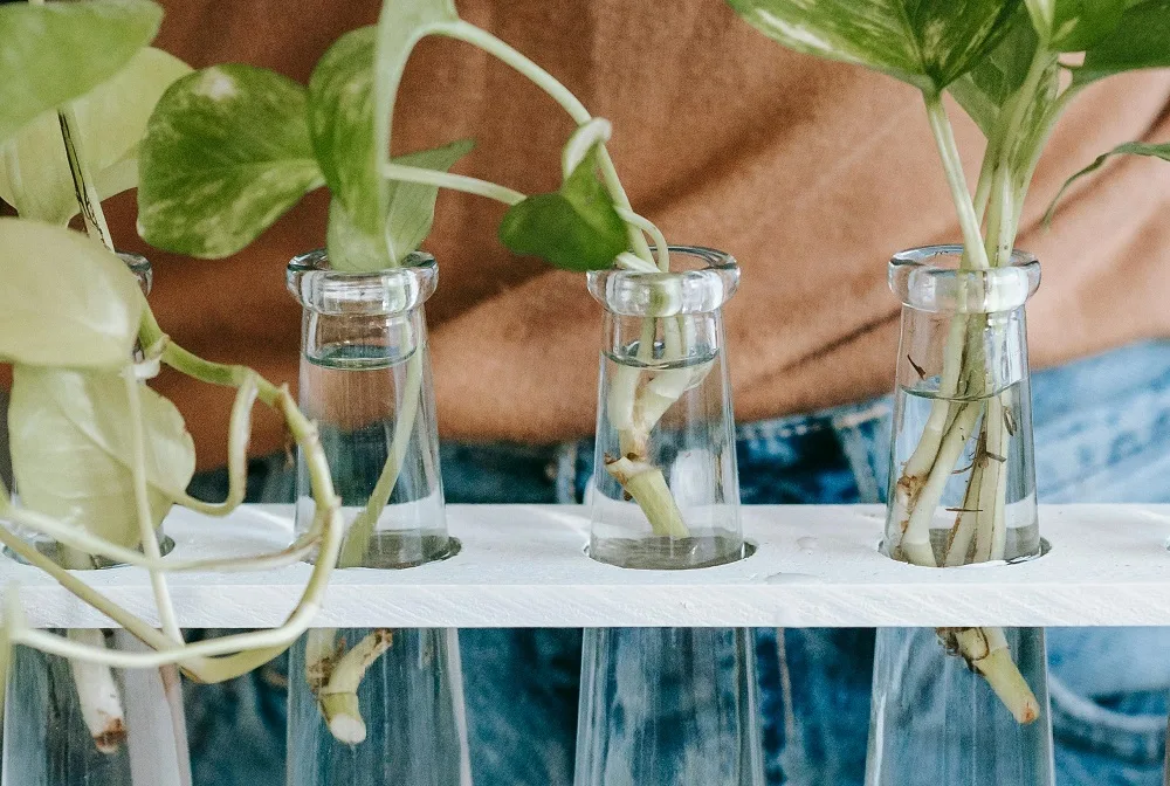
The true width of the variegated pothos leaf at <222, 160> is 1.8 inches.
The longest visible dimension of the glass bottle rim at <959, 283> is 1.3 inches.
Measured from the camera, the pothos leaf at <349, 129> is 13.3 inches away.
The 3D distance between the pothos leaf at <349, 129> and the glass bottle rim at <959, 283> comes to 5.7 inches.
